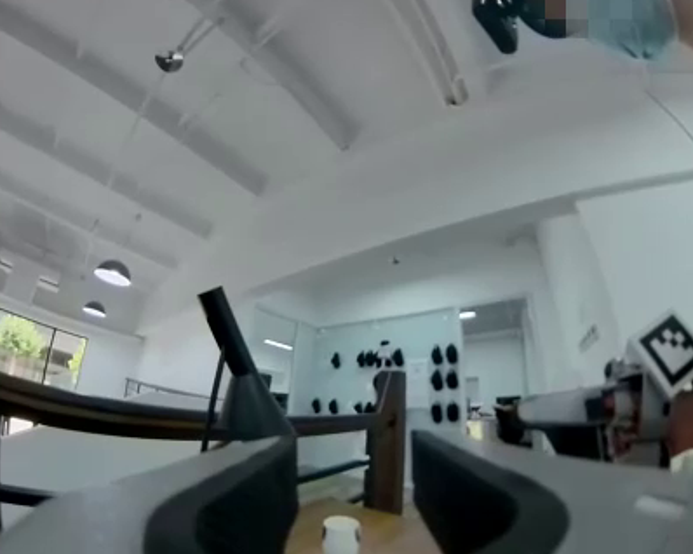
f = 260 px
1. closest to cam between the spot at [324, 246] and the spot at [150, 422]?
the spot at [150, 422]
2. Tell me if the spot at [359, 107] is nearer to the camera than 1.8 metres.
nope
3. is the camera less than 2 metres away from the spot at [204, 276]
nope
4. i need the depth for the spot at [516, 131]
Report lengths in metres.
about 1.78 metres
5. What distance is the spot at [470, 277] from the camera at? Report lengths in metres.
about 3.82 metres
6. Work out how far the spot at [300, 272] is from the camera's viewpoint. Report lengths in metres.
about 2.62 metres
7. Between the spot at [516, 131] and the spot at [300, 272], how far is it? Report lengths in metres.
about 2.30 metres
